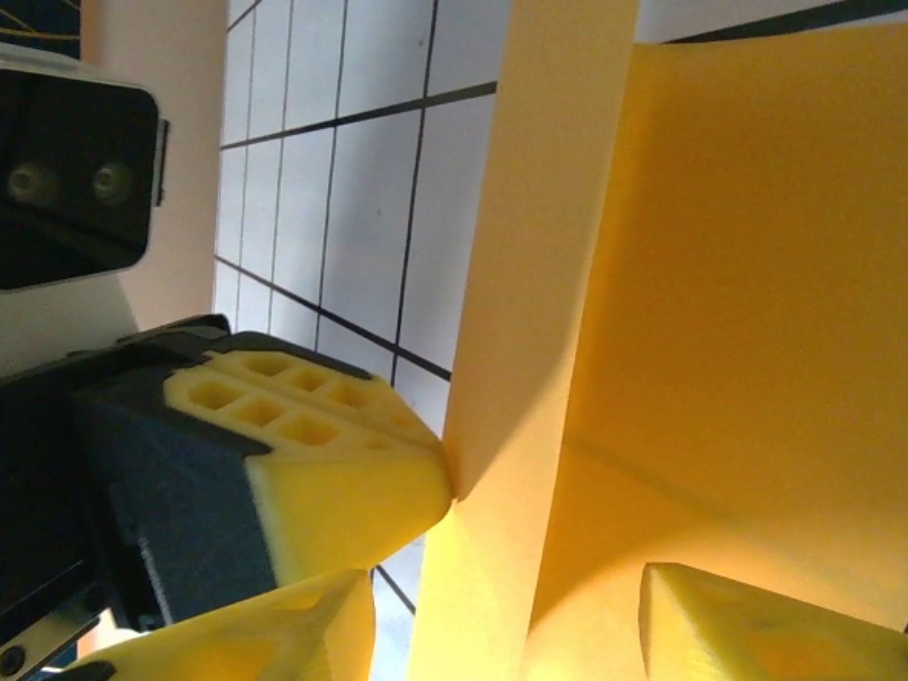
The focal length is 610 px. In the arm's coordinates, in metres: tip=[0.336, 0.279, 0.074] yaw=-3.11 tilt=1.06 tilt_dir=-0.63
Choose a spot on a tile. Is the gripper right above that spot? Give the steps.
Tile: pixel (454, 137)
Going straight down, the gripper lands at: (736, 551)
Offset right in the picture ~ -0.101 m
Offset up in the picture ~ 0.133 m
Picture right, in the arm's axes = (cos(yaw), sin(yaw)) = (cos(-3.11), sin(-3.11)) = (-1.000, -0.032)
Picture up, in the arm's axes = (-sin(yaw), cos(yaw)) = (0.032, -1.000)
Move = offset right * picture right + offset up * picture up = -0.101 * (-1.000, -0.032) + 0.133 * (0.032, -1.000) = (0.105, -0.130) m
Target = tip + move = (0.336, 0.279) + (0.105, -0.130) = (0.441, 0.149) m
Length of the move = sqrt(0.105**2 + (-0.130)**2) = 0.167 m
Lined up (within 0.02 m)? 0.167 >= 0.02, so no
